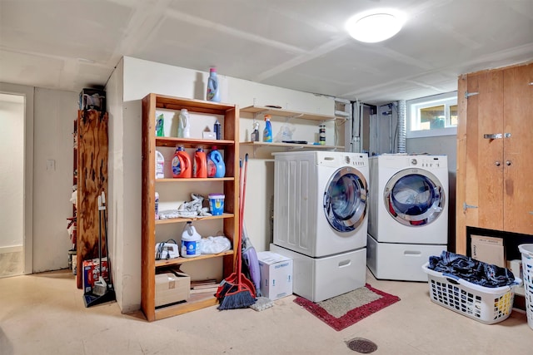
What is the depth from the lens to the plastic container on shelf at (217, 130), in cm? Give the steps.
Opposite edges: (216, 119), (217, 139)
True size across the line of sight ≈ 19.4 cm
Size in pixels = √((217 − 216)² + (139 − 119)²) = 20 px
Focal length ≈ 310 px
Depth = focal length × true size ÷ size in pixels = 310 × 19.4 ÷ 20 = 300.7 cm
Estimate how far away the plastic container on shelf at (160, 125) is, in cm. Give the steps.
Opposite edges: (159, 113), (160, 136)
True size across the line of sight ≈ 19.8 cm
Size in pixels = √((160 − 159)² + (136 − 113)²) = 23 px
Depth = focal length × true size ÷ size in pixels = 310 × 19.8 ÷ 23 = 266.9 cm
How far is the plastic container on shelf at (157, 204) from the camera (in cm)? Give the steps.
Opposite edges: (157, 191), (156, 219)
True size across the line of sight ≈ 23.4 cm
Size in pixels = √((157 − 156)² + (219 − 191)²) = 28 px
Depth = focal length × true size ÷ size in pixels = 310 × 23.4 ÷ 28 = 259.1 cm
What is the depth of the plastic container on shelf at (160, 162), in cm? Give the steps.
Opposite edges: (159, 151), (160, 178)
True size across the line of sight ≈ 23.2 cm
Size in pixels = √((160 − 159)² + (178 − 151)²) = 27 px
Depth = focal length × true size ÷ size in pixels = 310 × 23.2 ÷ 27 = 266.4 cm
